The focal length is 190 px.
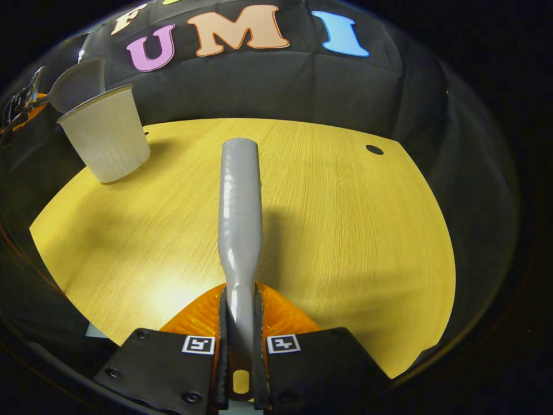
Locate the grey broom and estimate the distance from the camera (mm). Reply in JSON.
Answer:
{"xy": [239, 207], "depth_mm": 121}

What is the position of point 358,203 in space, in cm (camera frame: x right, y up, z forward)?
(11.2, 0.8, 24.3)

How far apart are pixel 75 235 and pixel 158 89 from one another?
57.9 centimetres

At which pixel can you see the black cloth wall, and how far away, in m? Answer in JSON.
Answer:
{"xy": [275, 86], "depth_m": 0.425}

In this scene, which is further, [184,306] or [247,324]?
[184,306]

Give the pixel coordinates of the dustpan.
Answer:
(78,83)

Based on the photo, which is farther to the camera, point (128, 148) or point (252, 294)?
point (128, 148)

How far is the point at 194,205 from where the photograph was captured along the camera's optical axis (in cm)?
22.5

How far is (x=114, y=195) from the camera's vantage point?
0.236m

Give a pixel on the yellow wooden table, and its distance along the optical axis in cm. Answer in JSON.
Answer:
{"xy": [344, 230], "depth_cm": 20.9}

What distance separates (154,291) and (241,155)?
0.165 metres

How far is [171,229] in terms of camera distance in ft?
0.643

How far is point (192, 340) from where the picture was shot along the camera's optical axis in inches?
2.08

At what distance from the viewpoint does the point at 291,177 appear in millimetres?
270

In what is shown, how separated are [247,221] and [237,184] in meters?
0.030

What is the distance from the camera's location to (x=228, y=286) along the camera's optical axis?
10.3 cm

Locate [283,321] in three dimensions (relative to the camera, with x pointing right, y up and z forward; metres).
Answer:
(0.007, -0.067, 0.083)

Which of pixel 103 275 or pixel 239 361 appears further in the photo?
pixel 103 275

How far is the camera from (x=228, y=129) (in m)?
0.405

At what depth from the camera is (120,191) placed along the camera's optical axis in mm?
243

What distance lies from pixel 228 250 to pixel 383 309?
0.553 feet
